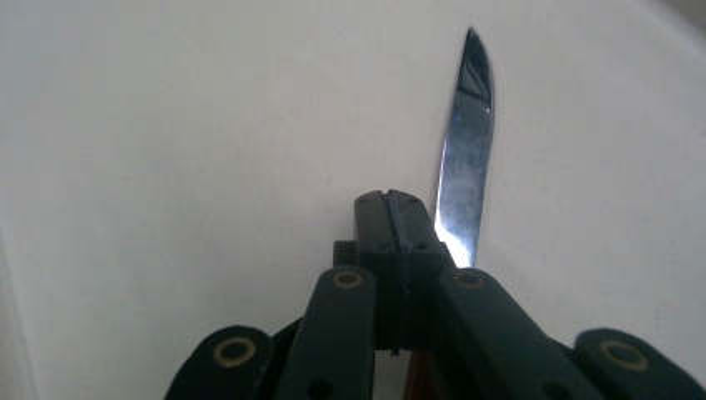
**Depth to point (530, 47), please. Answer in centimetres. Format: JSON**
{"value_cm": 13.8}

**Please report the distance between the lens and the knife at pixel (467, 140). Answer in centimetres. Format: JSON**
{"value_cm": 12.8}

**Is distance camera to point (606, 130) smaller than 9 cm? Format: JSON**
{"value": false}

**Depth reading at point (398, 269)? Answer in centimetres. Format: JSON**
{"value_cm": 7.7}

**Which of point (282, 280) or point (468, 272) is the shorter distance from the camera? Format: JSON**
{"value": "point (468, 272)"}

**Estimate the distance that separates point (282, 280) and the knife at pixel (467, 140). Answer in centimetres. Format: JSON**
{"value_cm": 8.0}

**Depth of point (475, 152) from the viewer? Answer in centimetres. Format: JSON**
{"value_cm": 12.7}

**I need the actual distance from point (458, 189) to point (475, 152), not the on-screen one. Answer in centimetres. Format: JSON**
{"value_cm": 1.5}

